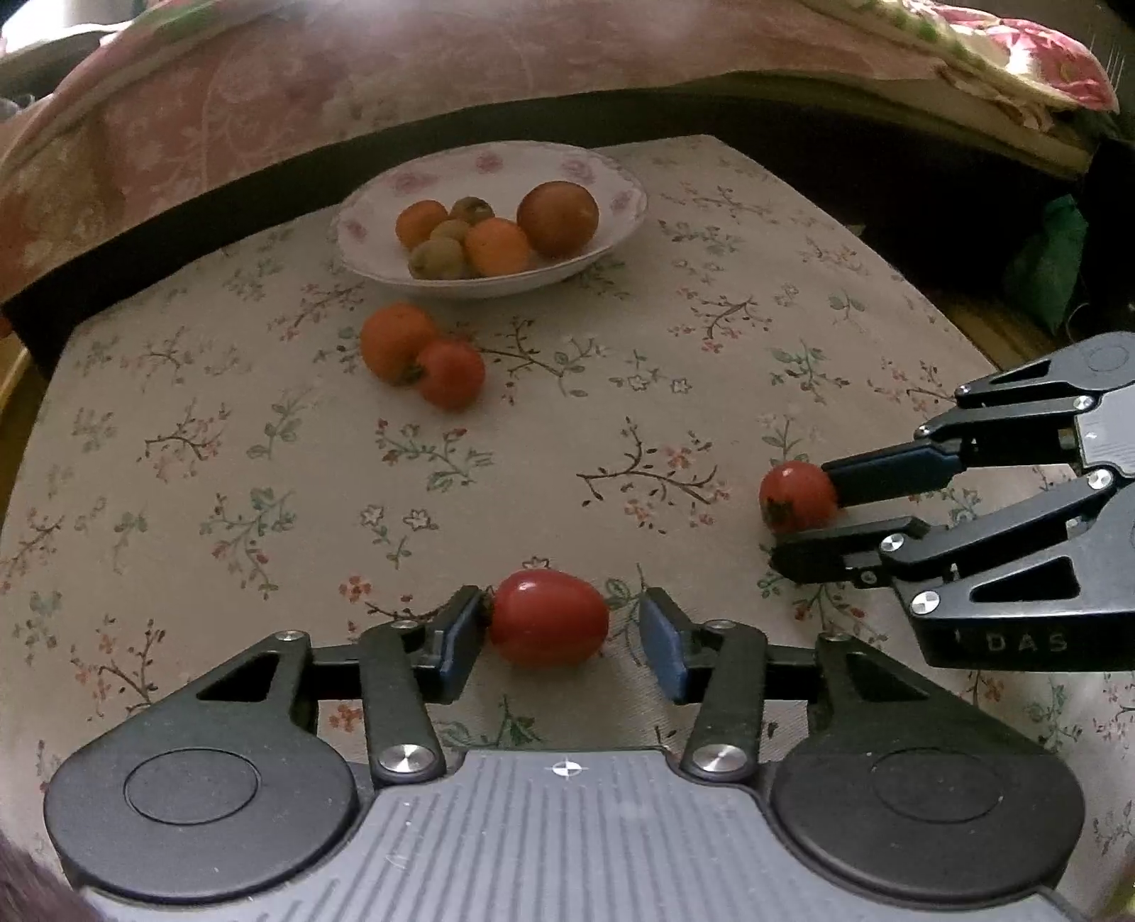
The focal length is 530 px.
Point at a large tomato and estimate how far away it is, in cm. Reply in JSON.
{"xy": [550, 619], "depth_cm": 13.7}
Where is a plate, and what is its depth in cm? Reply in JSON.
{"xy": [502, 171], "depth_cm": 31.8}
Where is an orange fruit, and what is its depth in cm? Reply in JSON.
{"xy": [498, 247], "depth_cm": 24.0}
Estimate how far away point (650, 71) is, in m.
0.326
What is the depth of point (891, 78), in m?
0.362
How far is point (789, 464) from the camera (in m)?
0.172
